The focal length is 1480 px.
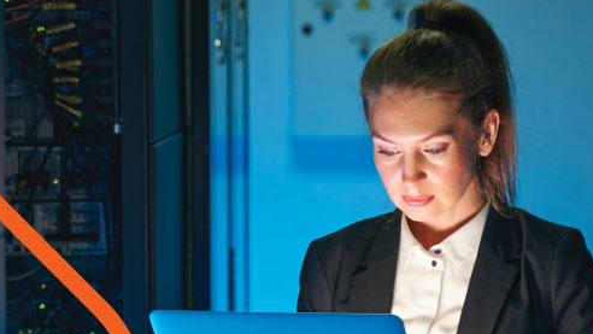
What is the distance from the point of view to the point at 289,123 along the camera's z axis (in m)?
5.00

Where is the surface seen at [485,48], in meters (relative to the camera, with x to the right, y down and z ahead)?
(0.28, -0.17, 2.16)

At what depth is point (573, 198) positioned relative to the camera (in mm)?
4961

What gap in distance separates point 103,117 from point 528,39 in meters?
2.18

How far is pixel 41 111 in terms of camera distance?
3.14 metres

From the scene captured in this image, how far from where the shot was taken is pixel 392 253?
82.6 inches

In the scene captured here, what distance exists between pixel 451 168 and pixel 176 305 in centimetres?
134

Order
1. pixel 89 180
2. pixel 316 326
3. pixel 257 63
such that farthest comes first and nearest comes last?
pixel 257 63 → pixel 89 180 → pixel 316 326

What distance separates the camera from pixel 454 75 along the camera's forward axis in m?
2.09

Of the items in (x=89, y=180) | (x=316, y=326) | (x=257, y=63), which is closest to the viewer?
(x=316, y=326)

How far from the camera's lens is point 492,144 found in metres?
2.15

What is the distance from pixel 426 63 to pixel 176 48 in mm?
1304

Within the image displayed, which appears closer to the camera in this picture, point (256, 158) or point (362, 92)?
point (362, 92)

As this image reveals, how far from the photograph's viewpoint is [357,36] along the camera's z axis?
4.91m

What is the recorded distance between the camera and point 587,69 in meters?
4.93

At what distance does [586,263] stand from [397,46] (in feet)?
1.34

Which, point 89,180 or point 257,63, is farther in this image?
point 257,63

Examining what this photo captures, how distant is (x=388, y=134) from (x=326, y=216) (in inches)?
116

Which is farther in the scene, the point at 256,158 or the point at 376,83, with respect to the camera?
the point at 256,158

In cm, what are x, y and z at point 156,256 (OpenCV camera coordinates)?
(-28, 18, 297)

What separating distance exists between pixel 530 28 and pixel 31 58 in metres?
2.26

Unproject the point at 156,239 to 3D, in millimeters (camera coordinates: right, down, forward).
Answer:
(-279, 144, 2966)

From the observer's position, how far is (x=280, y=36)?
4.96 meters
